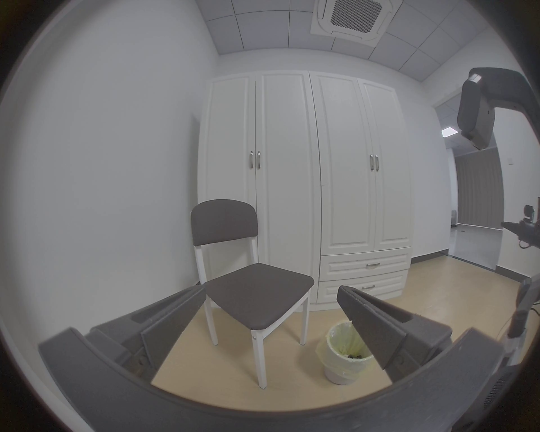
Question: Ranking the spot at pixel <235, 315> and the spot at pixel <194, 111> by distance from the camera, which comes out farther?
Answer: spot at pixel <194, 111>

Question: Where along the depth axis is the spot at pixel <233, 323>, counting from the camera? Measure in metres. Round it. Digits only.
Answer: 0.83

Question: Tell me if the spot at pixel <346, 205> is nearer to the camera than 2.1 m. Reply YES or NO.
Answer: YES

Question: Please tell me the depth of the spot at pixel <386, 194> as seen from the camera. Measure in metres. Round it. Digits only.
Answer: 0.83

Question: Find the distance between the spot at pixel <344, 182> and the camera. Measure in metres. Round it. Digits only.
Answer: 0.85

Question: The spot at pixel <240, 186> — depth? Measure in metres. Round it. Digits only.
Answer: 0.89

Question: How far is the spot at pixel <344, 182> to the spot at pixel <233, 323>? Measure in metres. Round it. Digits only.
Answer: 1.17

